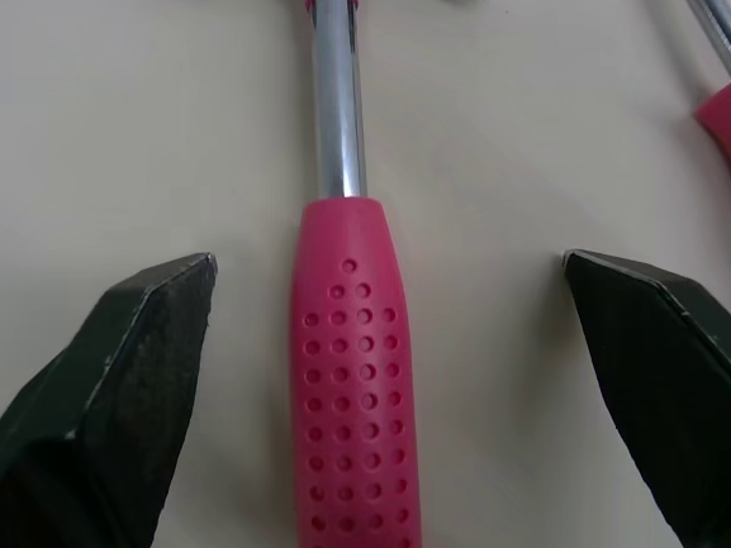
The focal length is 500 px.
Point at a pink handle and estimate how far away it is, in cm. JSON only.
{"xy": [351, 354], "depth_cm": 8.1}
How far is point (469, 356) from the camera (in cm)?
9.7
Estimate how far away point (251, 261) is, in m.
0.101
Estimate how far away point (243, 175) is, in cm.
10.6
